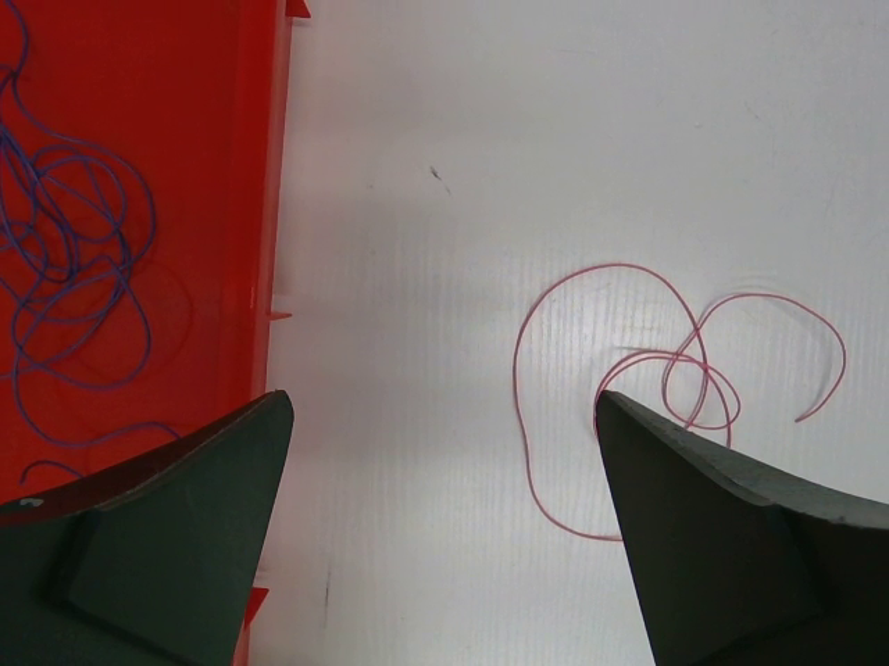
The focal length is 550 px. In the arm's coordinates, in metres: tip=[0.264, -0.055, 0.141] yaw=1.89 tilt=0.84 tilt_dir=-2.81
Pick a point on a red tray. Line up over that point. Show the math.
Red tray: pixel (209, 139)
Going straight down, the gripper lands at: (449, 361)
Error right in the picture ~ -0.121 m
Error up in the picture ~ 0.113 m
Picture right, in the arm's axes = (cos(yaw), sin(yaw)) = (cos(1.89), sin(1.89)) = (-0.314, 0.949)
Picture up, in the arm's axes = (-sin(yaw), cos(yaw)) = (-0.949, -0.314)
Move = error right * picture right + error up * picture up = -0.121 * (-0.314, 0.949) + 0.113 * (-0.949, -0.314) = (-0.069, -0.150) m
New position = tip + move = (0.264, -0.055) + (-0.069, -0.150) = (0.195, -0.205) m
Distance to move = sqrt((-0.069)**2 + (-0.150)**2) = 0.165 m
Lined up before moving (within 0.02 m)? 0.165 >= 0.02, so no
